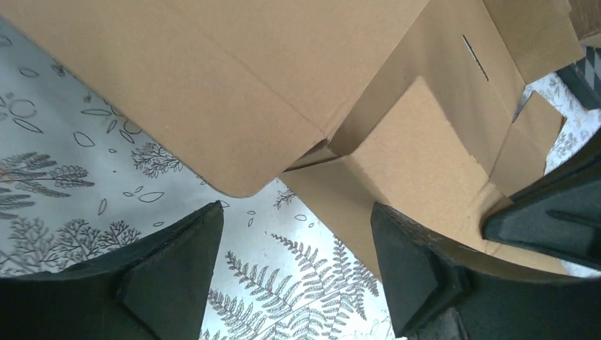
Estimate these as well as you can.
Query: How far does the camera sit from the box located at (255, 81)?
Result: 4.5 inches
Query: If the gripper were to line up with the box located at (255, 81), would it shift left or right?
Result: left
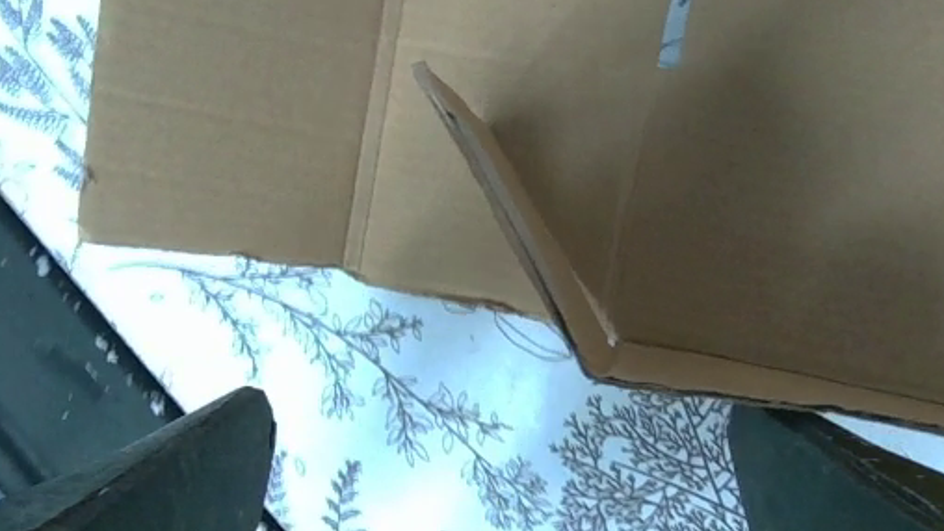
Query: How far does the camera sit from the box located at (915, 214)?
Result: 6.5 inches
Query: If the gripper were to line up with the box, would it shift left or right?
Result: right
